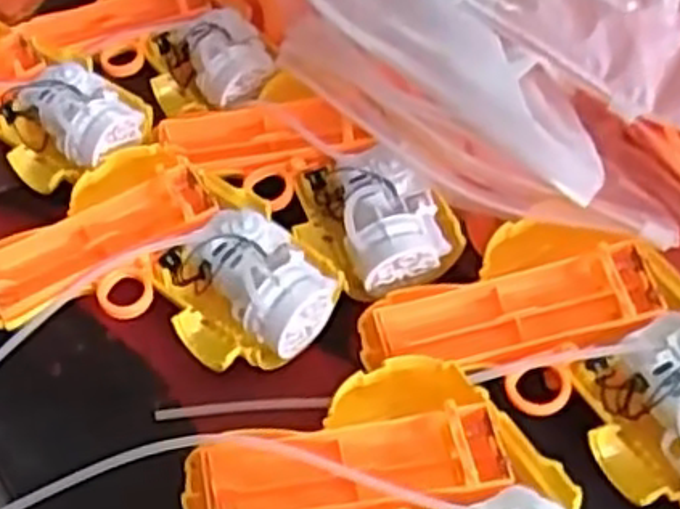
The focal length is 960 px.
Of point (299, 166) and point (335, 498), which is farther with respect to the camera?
point (299, 166)

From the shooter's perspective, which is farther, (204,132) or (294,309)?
(204,132)

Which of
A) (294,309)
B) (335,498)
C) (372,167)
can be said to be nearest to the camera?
(335,498)

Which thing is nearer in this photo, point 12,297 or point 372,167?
point 12,297

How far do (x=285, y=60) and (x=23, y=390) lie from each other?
20.9 centimetres

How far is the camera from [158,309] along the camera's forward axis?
411mm

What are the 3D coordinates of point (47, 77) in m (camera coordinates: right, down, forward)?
(-0.148, -0.090, 0.470)

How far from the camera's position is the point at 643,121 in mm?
429

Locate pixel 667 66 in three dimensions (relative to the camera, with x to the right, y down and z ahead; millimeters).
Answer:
(129, -76, 424)

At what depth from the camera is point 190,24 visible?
0.519 metres

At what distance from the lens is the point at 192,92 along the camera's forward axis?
528 mm

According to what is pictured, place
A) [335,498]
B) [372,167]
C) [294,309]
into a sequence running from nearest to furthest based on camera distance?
[335,498], [294,309], [372,167]

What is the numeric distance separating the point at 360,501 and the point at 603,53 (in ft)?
0.713

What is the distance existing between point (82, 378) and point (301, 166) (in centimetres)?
14.7

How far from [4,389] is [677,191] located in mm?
297

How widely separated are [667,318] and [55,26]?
35.4 cm

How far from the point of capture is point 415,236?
42.4cm

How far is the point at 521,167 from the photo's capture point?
0.417m

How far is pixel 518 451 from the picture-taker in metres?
0.371

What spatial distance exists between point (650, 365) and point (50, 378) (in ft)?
0.795

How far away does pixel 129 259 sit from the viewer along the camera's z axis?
41.3 centimetres

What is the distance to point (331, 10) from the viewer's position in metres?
0.442

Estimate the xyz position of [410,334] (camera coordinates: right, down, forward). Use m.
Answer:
(0.028, 0.035, 0.425)
